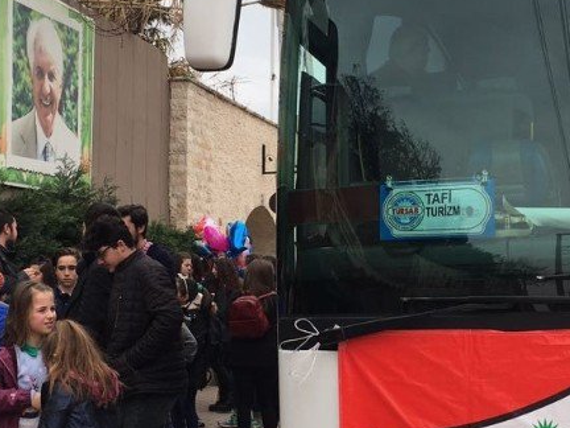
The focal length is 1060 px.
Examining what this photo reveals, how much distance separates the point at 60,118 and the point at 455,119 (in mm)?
9631

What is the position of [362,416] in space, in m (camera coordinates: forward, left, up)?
(3.58, -0.26, -0.69)

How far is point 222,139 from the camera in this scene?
1833cm

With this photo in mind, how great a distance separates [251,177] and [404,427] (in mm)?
17210

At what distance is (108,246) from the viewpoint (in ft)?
17.2

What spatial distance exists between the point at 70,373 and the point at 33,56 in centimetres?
835

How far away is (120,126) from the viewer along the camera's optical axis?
47.6 feet

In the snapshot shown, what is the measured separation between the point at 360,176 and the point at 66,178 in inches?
337

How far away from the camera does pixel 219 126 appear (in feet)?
59.6

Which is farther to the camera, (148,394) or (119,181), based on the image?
(119,181)

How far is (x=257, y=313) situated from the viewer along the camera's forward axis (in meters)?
8.41

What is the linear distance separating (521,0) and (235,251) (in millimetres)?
10053

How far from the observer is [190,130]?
16.6 m

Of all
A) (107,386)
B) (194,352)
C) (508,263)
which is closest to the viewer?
(508,263)

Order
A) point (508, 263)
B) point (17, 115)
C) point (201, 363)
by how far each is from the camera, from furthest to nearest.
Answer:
1. point (17, 115)
2. point (201, 363)
3. point (508, 263)

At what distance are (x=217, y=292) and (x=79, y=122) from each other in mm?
4207

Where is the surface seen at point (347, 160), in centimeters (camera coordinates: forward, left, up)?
(379, -23, 19)

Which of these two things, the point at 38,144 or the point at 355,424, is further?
the point at 38,144

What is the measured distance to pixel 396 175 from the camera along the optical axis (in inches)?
144

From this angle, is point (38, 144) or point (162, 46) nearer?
point (38, 144)

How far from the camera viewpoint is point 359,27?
3847mm

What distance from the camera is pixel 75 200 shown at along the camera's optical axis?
11560 mm

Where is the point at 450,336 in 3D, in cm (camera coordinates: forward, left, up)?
(346, -54, -40)
